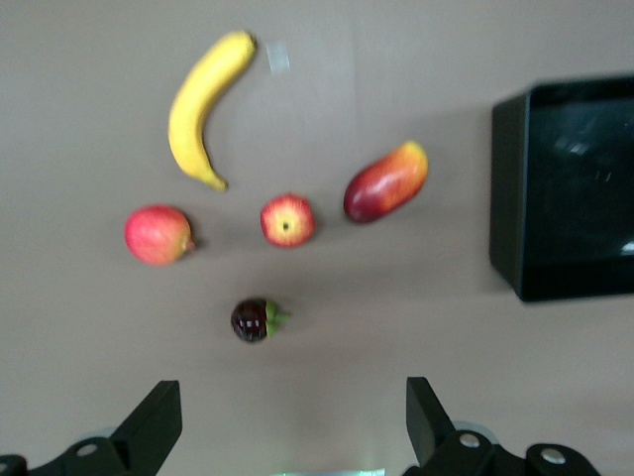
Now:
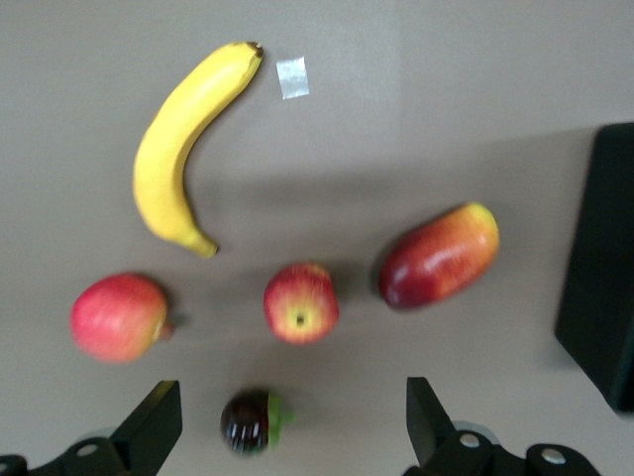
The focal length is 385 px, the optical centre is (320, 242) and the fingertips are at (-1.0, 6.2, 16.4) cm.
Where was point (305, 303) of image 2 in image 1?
[289, 214]
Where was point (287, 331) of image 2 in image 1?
[277, 234]
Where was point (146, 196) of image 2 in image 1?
[176, 144]
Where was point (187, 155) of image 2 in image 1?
[205, 117]
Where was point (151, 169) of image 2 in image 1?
[179, 123]
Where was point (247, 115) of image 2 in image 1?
[247, 86]
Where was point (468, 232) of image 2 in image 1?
[404, 161]
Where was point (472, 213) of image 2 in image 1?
[407, 148]
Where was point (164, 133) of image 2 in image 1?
[189, 97]
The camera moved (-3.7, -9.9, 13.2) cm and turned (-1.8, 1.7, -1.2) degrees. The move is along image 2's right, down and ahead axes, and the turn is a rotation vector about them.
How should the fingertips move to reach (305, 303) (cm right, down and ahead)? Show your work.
In image 1: (289, 214)
Lens distortion: small
With the camera's turn undone = (289, 214) rotated by (1.8, -1.7, 1.2) degrees = (278, 201)
Parallax in y = 201 - 303 = -102 px
Pixels from centre = 201 - 242 = -41 px
Depth = (focal length · move down - pixels from centre · move ahead) / parallax = (385 · (-9.9) - (-41) · 13.2) / (-102) = (-3811.5 - (-541.2)) / (-102) = -3270.3 / (-102) = 32.1 cm
Right of the camera = (x - centre x) · depth / focal length = (305 - 320) · 32.1 / 385 = -1.3 cm
Down from the camera = (y - centre y) · depth / focal length = (303 - 242) · 32.1 / 385 = 5.1 cm
From the fingertips = (right, down, depth) - fingertips = (-1.3, 5.1, 32.1) - (-1.0, 6.2, 16.4) = (-0.3, -1.1, 15.7) cm
Between the fingers? no
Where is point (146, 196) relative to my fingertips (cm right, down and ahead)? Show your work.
In image 1: (176, 144)
Lens distortion: small
With the camera's turn undone = (176, 144) rotated by (1.8, -1.7, 1.2) degrees = (164, 127)
Parallax in y = 127 - 196 = -69 px
Pixels from centre = 127 - 242 = -115 px
Depth = (focal length · move down - pixels from centre · move ahead) / parallax = (385 · (-9.9) - (-115) · 13.2) / (-69) = (-3811.5 - (-1518)) / (-69) = -2293.5 / (-69) = 33.2 cm
Right of the camera = (x - centre x) · depth / focal length = (146 - 320) · 33.2 / 385 = -15.0 cm
Down from the camera = (y - centre y) · depth / focal length = (196 - 242) · 33.2 / 385 = -4.0 cm
From the fingertips = (right, down, depth) - fingertips = (-15.0, -4.0, 33.2) - (-1.0, 6.2, 16.4) = (-14.0, -10.2, 16.8) cm
Between the fingers? no
